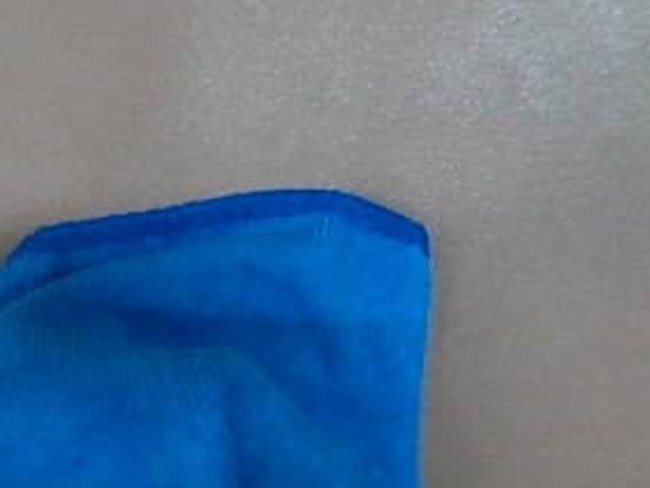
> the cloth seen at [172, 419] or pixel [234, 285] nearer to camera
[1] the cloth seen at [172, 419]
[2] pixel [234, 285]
1
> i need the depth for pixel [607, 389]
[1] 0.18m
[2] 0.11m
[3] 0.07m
1
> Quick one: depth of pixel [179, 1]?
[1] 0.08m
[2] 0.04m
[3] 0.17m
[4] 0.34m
3
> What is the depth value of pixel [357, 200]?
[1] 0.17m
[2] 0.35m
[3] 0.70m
1
